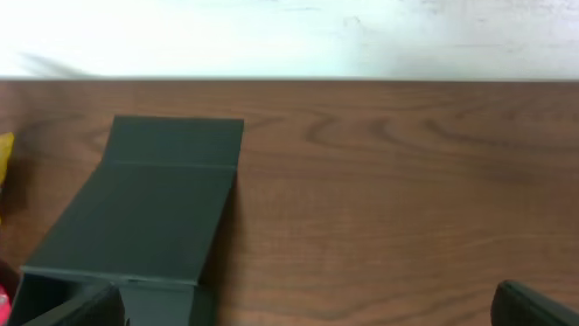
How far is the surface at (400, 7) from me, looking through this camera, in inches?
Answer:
18.4 inches
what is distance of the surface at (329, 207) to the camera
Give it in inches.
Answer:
19.5 inches
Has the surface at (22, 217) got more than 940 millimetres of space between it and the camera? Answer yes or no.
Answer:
no
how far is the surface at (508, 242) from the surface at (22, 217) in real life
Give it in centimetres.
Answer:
64.6 centimetres
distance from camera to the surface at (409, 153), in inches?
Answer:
20.3 inches
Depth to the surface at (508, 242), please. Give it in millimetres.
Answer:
455 millimetres
